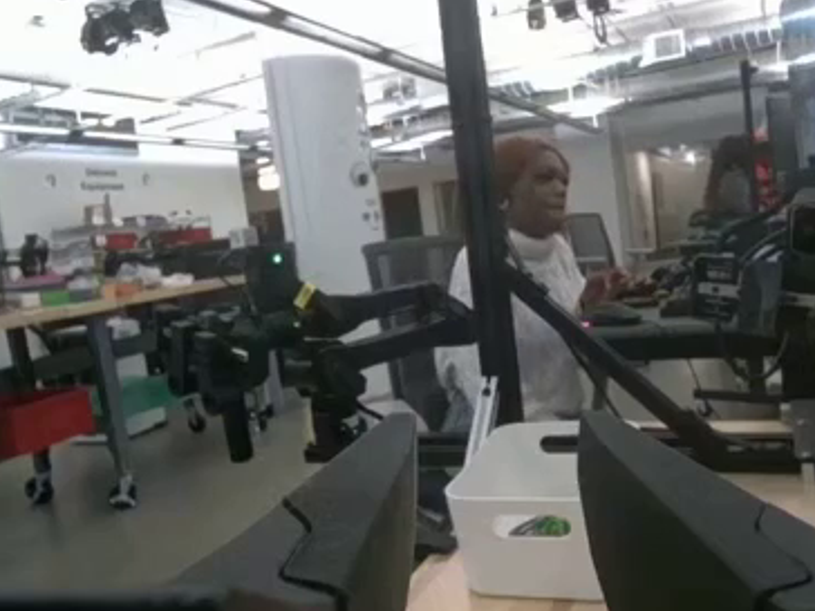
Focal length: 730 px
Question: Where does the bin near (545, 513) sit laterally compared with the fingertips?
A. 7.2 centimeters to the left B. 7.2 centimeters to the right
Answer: B. 7.2 centimeters to the right

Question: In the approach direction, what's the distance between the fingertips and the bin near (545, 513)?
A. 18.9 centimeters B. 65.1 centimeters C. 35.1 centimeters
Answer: C. 35.1 centimeters

